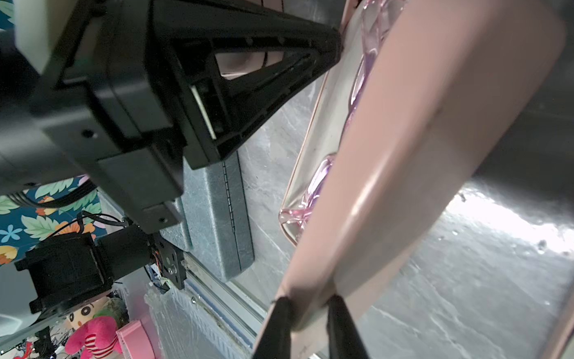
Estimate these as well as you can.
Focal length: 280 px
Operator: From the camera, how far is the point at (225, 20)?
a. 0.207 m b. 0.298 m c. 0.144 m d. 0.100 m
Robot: d.
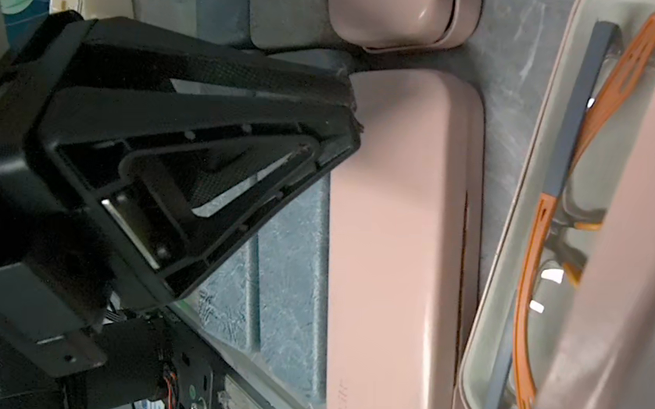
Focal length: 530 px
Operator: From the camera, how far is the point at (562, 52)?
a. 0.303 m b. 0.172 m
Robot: b.
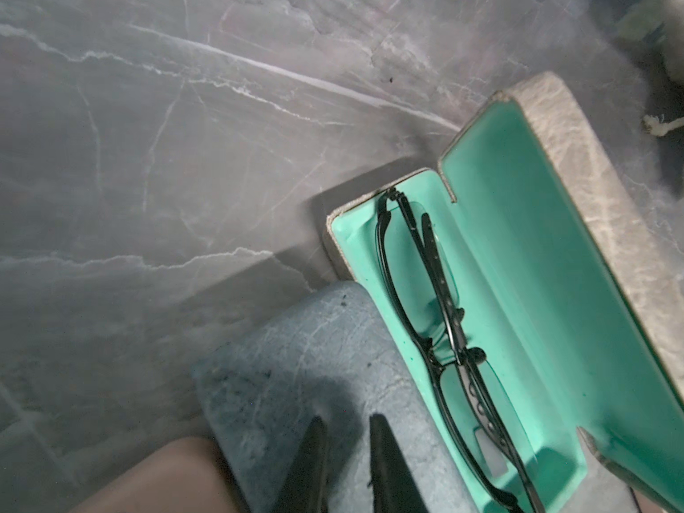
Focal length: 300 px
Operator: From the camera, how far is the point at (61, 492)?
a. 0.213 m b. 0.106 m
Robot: b.
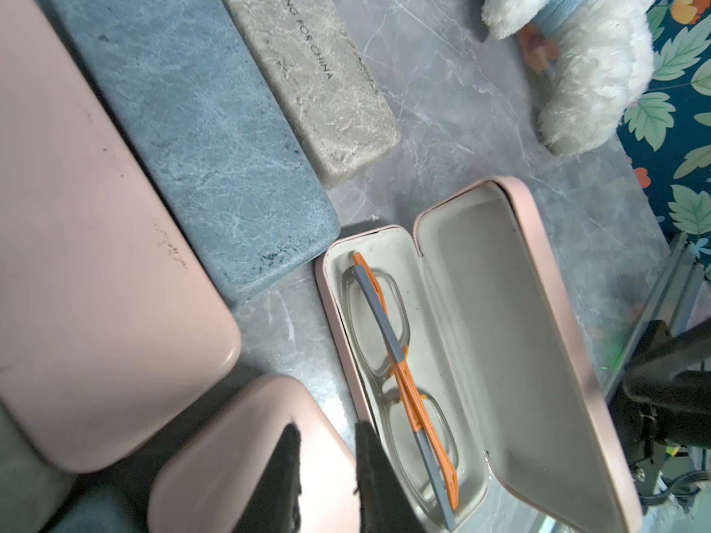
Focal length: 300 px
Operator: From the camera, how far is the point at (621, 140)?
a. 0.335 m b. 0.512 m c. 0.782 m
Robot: b.
